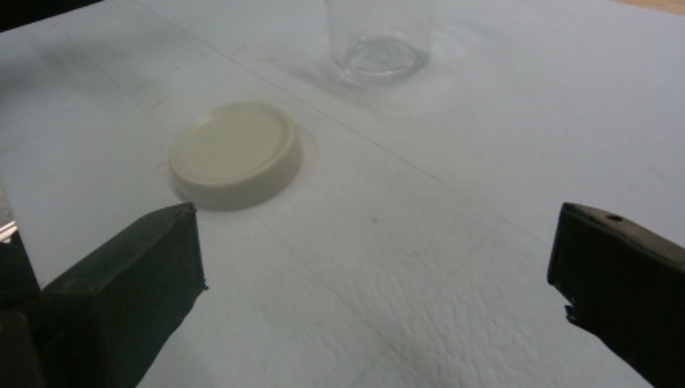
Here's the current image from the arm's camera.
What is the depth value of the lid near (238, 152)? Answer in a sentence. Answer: The estimated depth of the lid near (238, 152) from the camera is 0.217 m.
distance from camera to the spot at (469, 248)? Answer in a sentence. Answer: Seen from the camera, the spot at (469, 248) lies at a depth of 0.182 m.
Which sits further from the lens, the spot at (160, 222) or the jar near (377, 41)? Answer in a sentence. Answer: From the camera's viewpoint, the farther of the jar near (377, 41) and the spot at (160, 222) is the jar near (377, 41).
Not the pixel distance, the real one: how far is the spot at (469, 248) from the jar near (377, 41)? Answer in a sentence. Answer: Taking depth into account, the spot at (469, 248) and the jar near (377, 41) are 0.200 m apart.
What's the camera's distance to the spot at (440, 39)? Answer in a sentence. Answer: In this image, the depth of the spot at (440, 39) is roughly 0.322 m.
